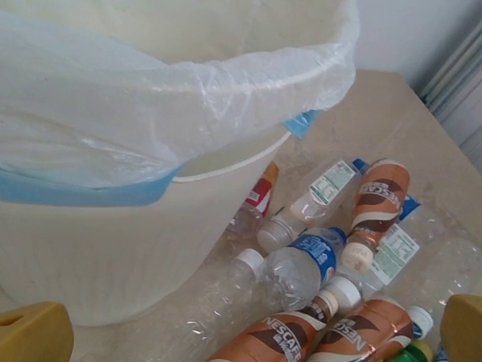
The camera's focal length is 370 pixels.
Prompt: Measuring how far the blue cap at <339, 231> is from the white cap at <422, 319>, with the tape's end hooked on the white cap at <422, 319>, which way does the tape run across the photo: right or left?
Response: left

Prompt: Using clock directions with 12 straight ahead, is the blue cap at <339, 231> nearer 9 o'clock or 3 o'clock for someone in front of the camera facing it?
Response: 9 o'clock

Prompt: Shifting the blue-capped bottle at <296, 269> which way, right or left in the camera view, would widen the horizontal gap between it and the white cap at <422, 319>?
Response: left

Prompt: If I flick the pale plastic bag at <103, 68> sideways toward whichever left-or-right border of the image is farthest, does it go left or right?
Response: right

